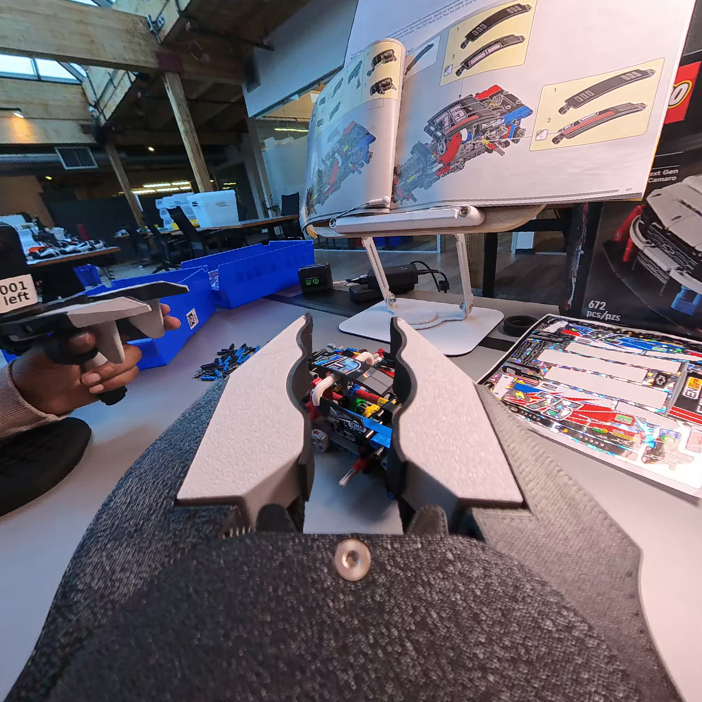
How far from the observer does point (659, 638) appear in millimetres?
137

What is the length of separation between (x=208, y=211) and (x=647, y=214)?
189.68 inches

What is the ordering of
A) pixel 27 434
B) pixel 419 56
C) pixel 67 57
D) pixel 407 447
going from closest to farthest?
pixel 407 447, pixel 27 434, pixel 419 56, pixel 67 57

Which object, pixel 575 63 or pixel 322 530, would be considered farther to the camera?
pixel 575 63

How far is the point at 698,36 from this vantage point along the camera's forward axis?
11.41 inches

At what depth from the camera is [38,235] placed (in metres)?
3.386

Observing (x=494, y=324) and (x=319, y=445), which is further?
(x=494, y=324)

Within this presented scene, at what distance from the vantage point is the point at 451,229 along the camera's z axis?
0.351 meters

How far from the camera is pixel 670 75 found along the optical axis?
233 mm

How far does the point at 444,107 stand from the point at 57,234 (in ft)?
17.096

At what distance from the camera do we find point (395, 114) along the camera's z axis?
1.198 feet

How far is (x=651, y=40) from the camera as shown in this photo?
24.0 cm

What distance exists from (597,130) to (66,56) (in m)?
6.121

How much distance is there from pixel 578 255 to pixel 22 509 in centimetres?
62.6

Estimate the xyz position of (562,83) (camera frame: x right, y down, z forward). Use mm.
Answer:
(192, -244, 272)

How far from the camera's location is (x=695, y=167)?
10.17 inches

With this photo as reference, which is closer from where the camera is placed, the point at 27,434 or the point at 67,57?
the point at 27,434

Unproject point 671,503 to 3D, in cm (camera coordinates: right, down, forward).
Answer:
(19.8, 9.4, 18.6)

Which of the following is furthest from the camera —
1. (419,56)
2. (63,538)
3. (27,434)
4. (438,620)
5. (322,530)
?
(419,56)

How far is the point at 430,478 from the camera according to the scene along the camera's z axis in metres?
0.067

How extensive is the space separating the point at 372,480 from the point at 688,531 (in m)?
0.186

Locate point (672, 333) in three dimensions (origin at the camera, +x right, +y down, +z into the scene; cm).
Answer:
(33.7, -1.8, 31.5)

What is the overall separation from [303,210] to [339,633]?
0.557 meters
